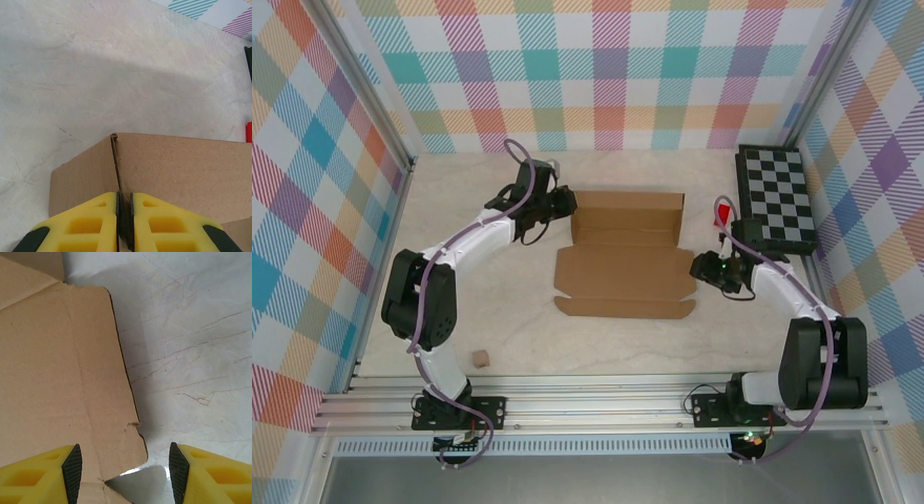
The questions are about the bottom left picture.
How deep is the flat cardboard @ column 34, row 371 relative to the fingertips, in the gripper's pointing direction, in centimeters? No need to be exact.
10 centimeters ahead.
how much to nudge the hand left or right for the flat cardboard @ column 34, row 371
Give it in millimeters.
About 80 millimeters left, I think.
